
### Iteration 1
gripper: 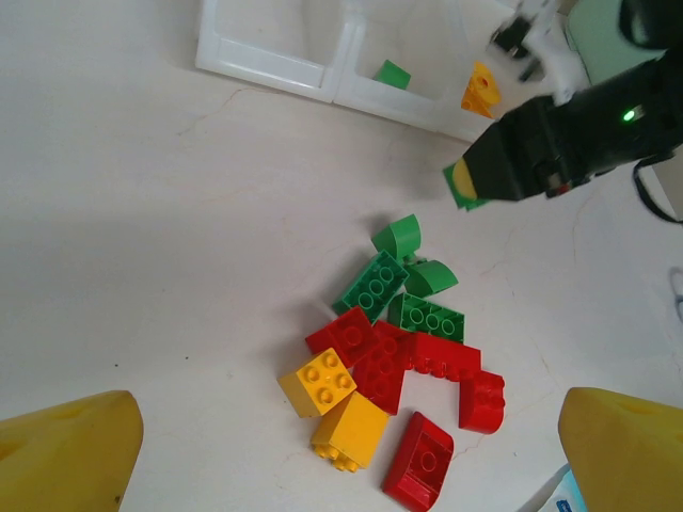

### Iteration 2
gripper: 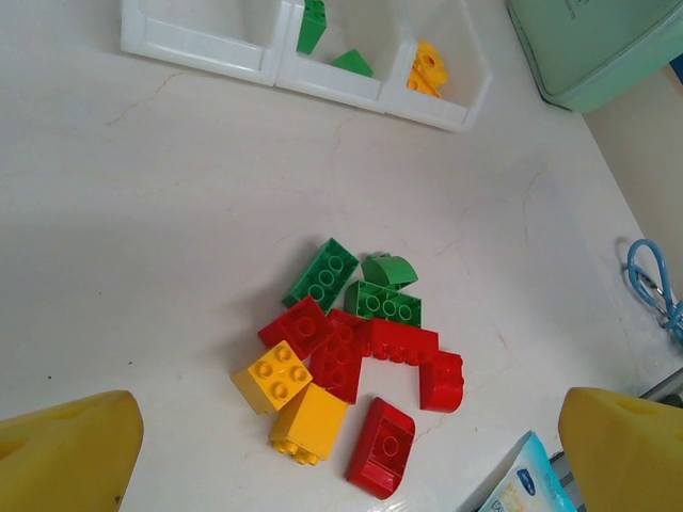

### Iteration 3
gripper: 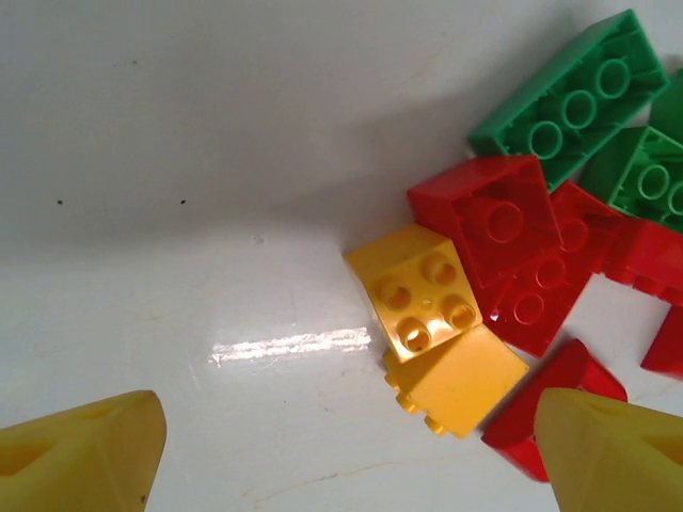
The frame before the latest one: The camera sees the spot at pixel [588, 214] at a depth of 609mm.
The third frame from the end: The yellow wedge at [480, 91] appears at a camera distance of 483mm.
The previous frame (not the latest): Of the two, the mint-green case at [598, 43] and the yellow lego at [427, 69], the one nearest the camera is the yellow lego.
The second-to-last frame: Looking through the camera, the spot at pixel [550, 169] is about 601mm away.
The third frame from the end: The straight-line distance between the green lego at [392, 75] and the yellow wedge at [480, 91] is 126mm.
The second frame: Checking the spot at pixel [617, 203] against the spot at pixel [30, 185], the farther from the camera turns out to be the spot at pixel [617, 203].
